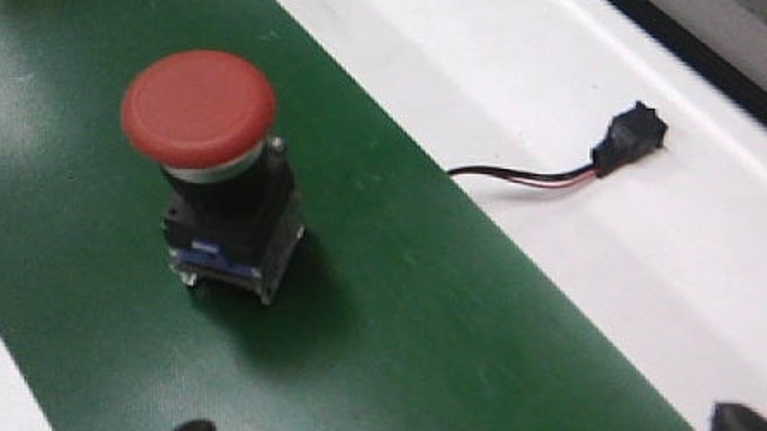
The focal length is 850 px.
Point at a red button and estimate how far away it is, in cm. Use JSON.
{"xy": [200, 106], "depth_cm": 21.9}
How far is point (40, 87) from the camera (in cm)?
31.2
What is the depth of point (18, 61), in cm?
31.9
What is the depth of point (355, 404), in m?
0.251
